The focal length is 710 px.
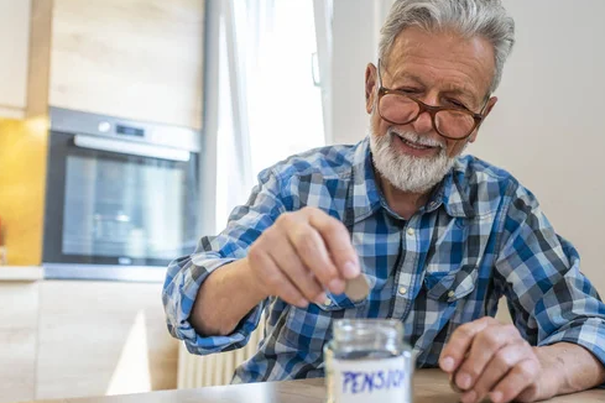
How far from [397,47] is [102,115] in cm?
166

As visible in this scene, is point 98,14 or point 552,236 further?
point 98,14

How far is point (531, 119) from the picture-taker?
1.66m

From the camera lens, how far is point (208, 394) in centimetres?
82

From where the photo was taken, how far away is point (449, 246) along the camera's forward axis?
135 centimetres

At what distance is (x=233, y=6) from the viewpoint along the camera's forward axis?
9.56 feet

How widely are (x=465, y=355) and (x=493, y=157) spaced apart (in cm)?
98

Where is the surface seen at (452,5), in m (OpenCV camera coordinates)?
(0.27, -0.35, 1.29)

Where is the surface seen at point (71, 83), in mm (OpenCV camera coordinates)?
(-852, -435, 2616)

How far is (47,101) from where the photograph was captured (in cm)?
257

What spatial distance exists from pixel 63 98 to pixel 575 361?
83.4 inches

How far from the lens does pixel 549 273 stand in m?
1.28

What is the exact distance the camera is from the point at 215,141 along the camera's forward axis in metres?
2.93

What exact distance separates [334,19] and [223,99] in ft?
2.79

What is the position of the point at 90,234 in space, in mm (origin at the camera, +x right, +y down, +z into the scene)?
(-789, 122, 2639)

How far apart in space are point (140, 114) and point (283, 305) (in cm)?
168

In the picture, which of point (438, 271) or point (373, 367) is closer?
point (373, 367)

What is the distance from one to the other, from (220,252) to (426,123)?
1.47 feet

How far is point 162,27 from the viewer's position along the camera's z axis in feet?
9.56

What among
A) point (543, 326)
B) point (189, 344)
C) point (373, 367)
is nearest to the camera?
point (373, 367)

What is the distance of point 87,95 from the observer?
2.66 m

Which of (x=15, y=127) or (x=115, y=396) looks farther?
(x=15, y=127)

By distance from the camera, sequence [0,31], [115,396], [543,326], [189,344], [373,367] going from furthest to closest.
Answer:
[0,31], [543,326], [189,344], [115,396], [373,367]
